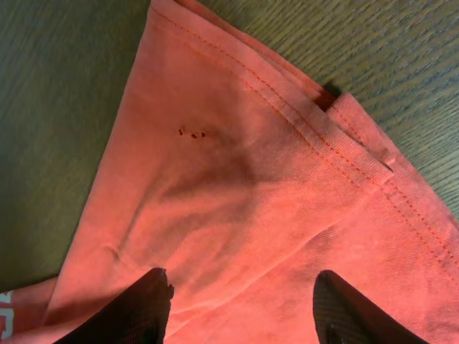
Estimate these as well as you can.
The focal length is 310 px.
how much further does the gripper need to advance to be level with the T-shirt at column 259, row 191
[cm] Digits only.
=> 8.1
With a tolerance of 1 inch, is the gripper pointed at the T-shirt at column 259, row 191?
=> yes
